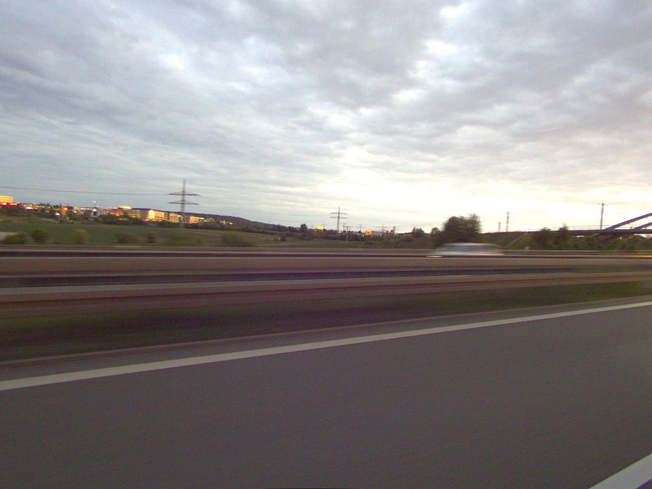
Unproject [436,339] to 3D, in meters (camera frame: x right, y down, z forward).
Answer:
(1.83, 1.51, 6.70)

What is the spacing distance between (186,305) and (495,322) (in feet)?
19.9

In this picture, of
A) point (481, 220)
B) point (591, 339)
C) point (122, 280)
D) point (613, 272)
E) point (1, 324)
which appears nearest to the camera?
point (1, 324)

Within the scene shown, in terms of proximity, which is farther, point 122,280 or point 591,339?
point 122,280

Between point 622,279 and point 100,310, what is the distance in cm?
1554

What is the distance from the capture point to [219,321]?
6.64 metres

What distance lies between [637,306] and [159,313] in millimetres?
12188

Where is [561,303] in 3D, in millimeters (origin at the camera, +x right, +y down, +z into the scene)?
(6344, 1532, 11007)

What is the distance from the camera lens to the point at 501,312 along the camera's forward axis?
9417 millimetres

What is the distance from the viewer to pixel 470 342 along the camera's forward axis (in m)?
6.44

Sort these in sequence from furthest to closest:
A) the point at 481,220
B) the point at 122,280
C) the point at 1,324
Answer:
the point at 481,220, the point at 122,280, the point at 1,324

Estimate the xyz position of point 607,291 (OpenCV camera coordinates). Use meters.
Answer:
(9.46, 1.52, 13.79)

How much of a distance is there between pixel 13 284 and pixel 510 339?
898 centimetres

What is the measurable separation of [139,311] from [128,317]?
58cm

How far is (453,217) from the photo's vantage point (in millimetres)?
71429

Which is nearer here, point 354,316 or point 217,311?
point 217,311

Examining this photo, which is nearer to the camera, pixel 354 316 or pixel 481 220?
pixel 354 316

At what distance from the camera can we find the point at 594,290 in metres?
13.7

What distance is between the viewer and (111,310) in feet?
17.9

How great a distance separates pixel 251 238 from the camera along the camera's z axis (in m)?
48.0

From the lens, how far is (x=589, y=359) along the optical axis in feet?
18.7

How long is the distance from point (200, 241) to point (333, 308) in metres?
39.9

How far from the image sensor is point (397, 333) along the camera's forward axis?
22.6 feet
